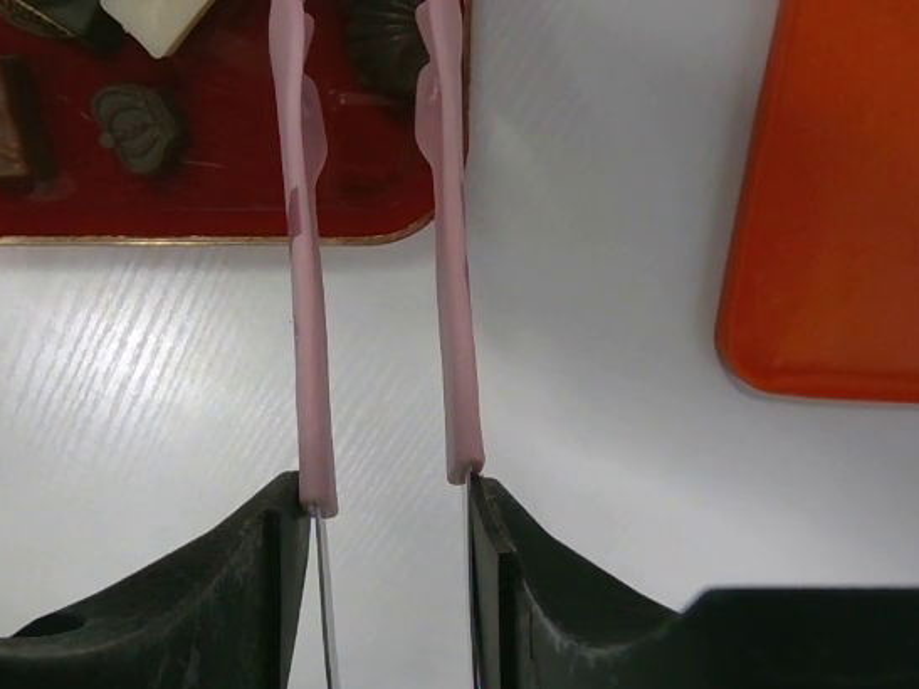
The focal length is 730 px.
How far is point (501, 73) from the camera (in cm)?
22.7
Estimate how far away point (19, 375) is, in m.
0.248
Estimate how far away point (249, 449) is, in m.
0.264
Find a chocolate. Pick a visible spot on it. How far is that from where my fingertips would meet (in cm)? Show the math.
Where the fingertips would meet: at (388, 491), depth ≈ 14.9 cm
Chocolate: at (138, 116), depth ≈ 20.9 cm
Ahead = object depth − fingertip depth = 20.9 − 14.9 = 6.0 cm
Right of the fingertips ≈ -7.4 cm
Down from the fingertips ≈ -10.0 cm
Straight-line distance = √(ahead² + right² + down²) = √(6.0² + (-7.4)² + (-10.0)²) = 13.8 cm
